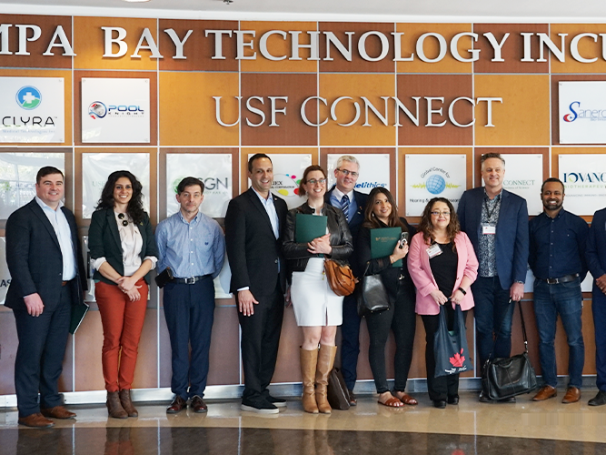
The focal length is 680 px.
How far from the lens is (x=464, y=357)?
17.1 ft

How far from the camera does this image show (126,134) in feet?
18.8

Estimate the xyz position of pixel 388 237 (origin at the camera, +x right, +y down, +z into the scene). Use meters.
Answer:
(0.64, 0.07, 5.06)

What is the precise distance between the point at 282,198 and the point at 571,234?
2.36 m

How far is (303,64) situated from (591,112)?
8.40 ft

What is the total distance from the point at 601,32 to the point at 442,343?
3156mm

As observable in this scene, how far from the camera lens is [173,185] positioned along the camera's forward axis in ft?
18.8

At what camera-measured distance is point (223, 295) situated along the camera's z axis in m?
5.73

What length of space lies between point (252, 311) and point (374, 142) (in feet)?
6.14

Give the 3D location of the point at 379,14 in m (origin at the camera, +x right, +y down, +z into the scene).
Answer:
(0.67, -1.86, 5.89)

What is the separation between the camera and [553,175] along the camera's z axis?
19.3ft

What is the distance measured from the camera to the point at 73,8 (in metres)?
5.72

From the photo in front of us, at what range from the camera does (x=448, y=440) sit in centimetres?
439

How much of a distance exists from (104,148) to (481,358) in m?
3.60

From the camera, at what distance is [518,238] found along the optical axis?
5419 mm

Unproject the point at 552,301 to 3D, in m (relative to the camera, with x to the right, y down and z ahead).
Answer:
(2.06, 0.61, 5.51)

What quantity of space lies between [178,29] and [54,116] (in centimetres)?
125

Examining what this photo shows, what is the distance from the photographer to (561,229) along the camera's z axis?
213 inches
